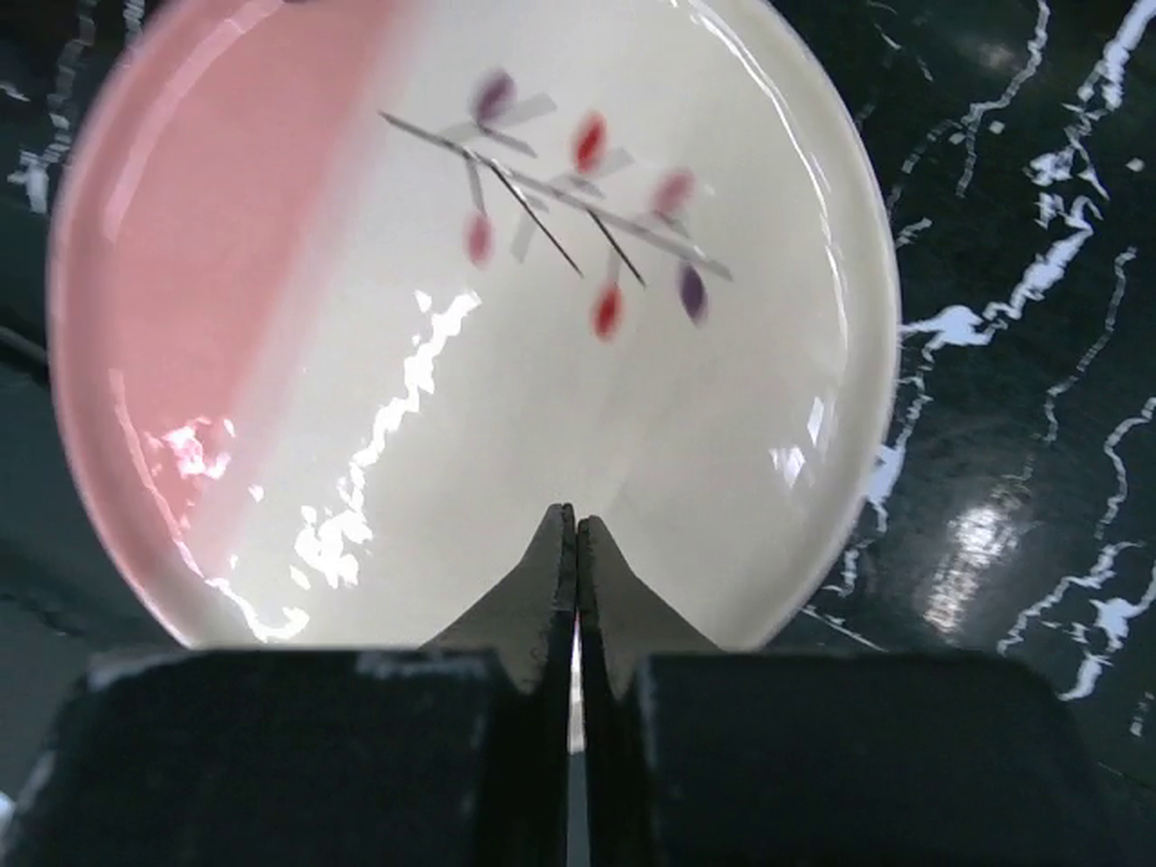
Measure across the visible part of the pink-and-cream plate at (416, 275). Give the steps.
Physical span ≈ 20.7 cm
Edges: (51, 324), (894, 324)
Span in pixels = 894 - 51 = 843 px
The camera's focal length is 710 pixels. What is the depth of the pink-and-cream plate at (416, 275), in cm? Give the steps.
Distance = focal length * physical span / span in pixels = 710 * 20.7 / 843 = 17.4 cm
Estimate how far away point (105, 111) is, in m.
0.17
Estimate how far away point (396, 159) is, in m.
0.17
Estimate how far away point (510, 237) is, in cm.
16.9
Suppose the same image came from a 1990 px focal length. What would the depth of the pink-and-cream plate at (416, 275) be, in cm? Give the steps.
Distance = focal length * physical span / span in pixels = 1990 * 20.7 / 843 = 48.9 cm
